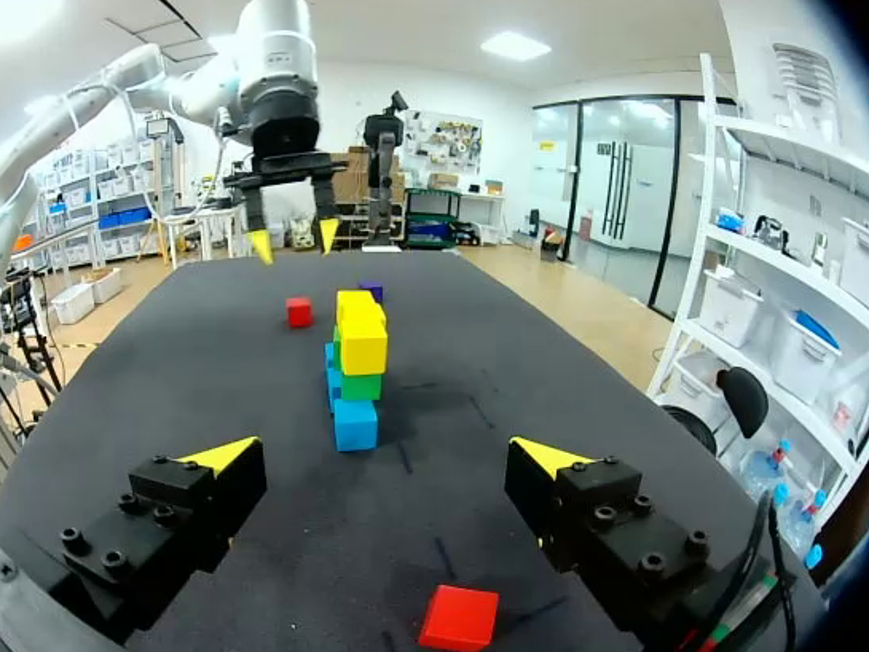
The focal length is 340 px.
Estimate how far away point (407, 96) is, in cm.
370.1
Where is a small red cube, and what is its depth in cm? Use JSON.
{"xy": [300, 308], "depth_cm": 42.1}
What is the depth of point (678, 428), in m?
0.256
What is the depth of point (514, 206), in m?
4.708
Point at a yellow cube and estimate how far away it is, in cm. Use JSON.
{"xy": [364, 335], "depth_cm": 22.7}
